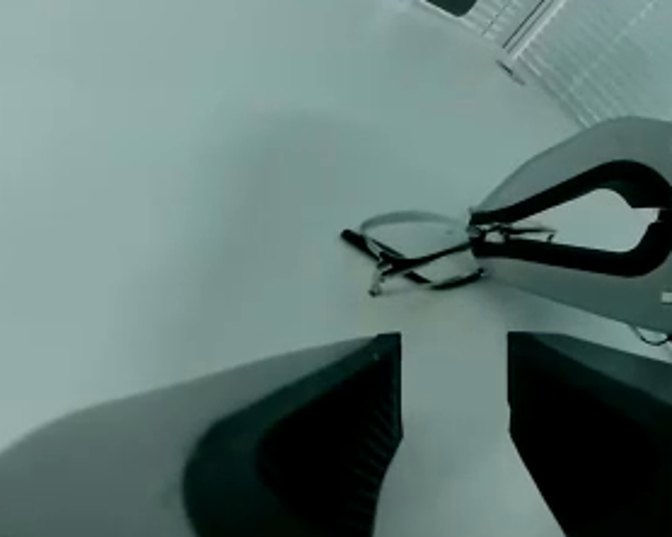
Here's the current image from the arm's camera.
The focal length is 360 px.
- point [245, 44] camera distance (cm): 19.4
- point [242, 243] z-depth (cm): 13.6
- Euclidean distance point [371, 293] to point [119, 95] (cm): 13.0
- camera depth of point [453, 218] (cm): 19.9
